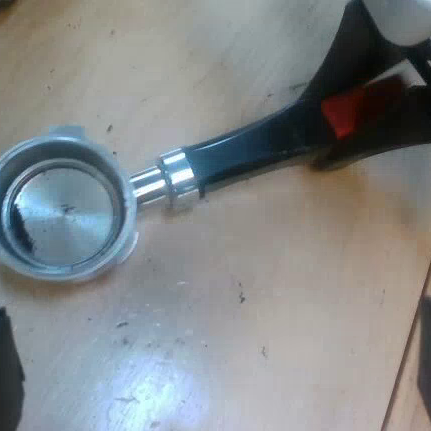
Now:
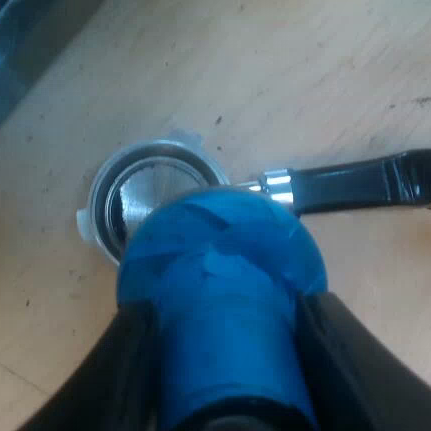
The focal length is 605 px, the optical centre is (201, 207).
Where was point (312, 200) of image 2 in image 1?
[211, 170]
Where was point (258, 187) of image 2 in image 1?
[157, 170]
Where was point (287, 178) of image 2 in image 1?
[182, 155]
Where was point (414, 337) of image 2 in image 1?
[348, 296]
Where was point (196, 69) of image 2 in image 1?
[78, 88]
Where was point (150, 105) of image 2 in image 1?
[38, 124]
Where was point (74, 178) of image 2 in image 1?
out of view
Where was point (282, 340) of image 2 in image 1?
on the gripper
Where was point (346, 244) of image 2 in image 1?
[258, 220]
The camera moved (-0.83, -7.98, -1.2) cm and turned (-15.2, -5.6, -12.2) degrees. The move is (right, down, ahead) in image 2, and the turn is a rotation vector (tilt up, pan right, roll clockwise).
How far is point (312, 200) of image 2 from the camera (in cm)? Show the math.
In image 1: (211, 170)
Lens distortion: small
With the camera's turn undone = (211, 170) rotated by (15.2, 5.6, 12.2) degrees = (298, 12)
Parallax in y = 12 - 200 = -188 px
Pixels from centre = 12 - 207 = -195 px
Depth = (focal length * move down - pixels from centre * move ahead) / parallax = (605 * (-7.98) - (-195) * (-1.2)) / (-188) = (-4827.9 - 234) / (-188) = -5061.9 / (-188) = 26.9 cm
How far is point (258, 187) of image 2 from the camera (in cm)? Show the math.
In image 1: (157, 170)
Lens distortion: small
With the camera's turn undone = (157, 170) rotated by (15.2, 5.6, 12.2) degrees = (242, 1)
Parallax in y = 1 - 187 = -186 px
Pixels from centre = 1 - 207 = -206 px
Depth = (focal length * move down - pixels from centre * move ahead) / parallax = (605 * (-7.98) - (-206) * (-1.2)) / (-186) = (-4827.9 - 247.2) / (-186) = -5075.1 / (-186) = 27.3 cm
